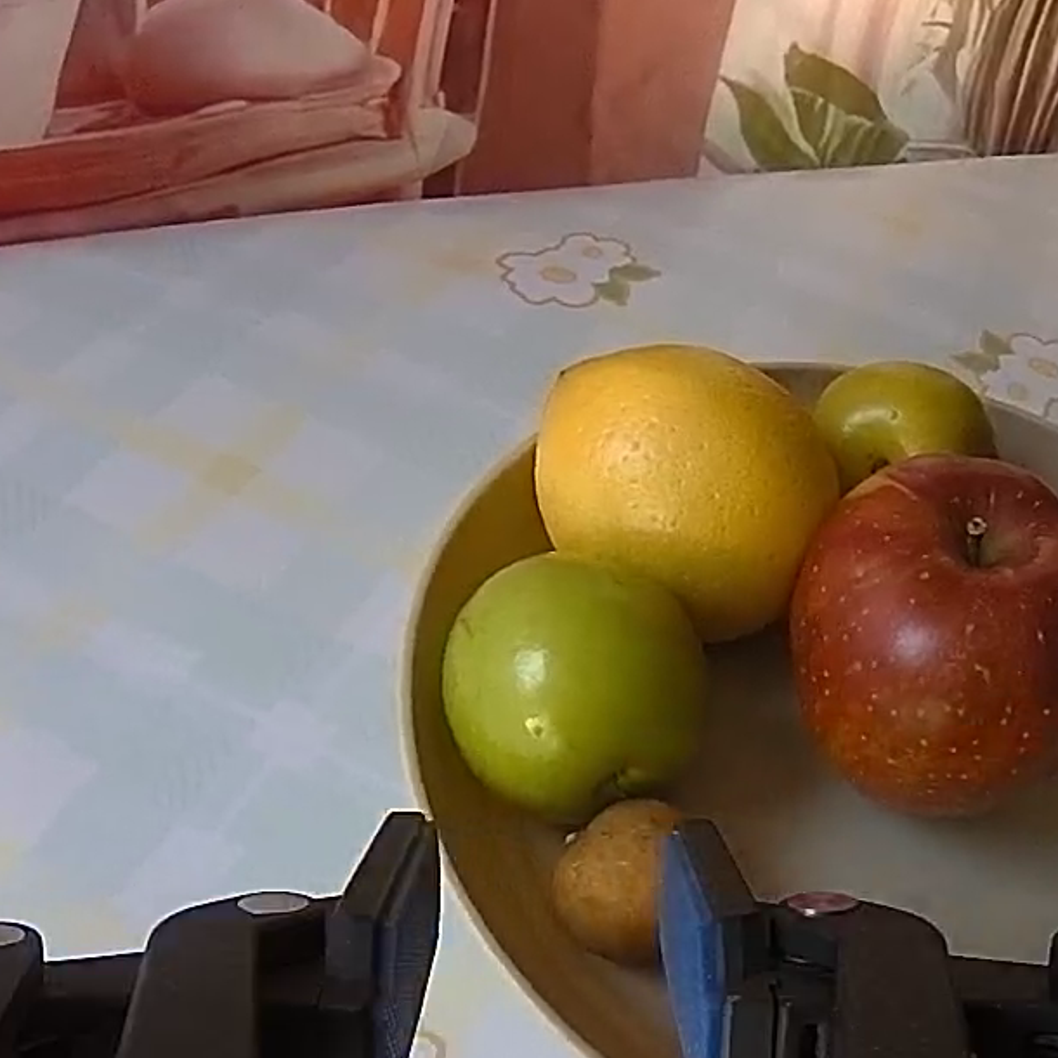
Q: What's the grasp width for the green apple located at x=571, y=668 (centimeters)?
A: 4.5
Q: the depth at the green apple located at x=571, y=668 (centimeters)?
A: 20.7
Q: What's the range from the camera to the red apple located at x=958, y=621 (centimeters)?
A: 20.0
